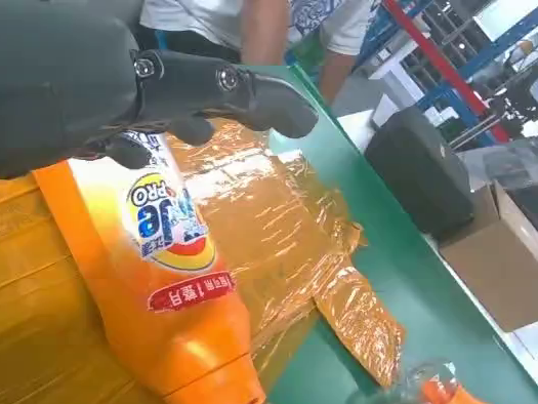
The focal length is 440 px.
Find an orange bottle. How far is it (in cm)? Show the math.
Pixel: (171, 298)
Endpoints: (109, 341), (233, 285)
Size in pixels = √((233 - 109)² + (341 - 285)²) = 136 px
Physical size ≈ 7.5 cm
Depth = focal length · physical size / size in pixels = 440 · 7.5 / 136 = 24.3 cm
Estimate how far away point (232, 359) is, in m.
0.234
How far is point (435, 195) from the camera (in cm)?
79.1
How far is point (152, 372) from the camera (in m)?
0.229
